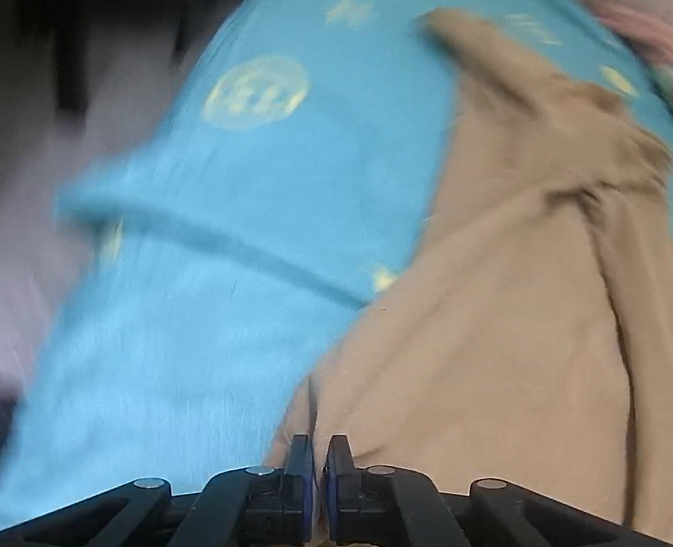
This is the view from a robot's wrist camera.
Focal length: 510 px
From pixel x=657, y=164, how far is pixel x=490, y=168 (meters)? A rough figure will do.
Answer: About 0.25m, straight-line.
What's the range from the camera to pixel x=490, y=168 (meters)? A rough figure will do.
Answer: Roughly 0.37m from the viewpoint.
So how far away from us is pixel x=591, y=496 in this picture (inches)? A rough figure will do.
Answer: 9in from the camera.
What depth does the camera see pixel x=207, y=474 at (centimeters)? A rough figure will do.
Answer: Close to 20cm.
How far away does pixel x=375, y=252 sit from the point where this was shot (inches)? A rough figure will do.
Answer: About 12in from the camera.
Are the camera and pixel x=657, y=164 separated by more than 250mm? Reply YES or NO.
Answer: YES
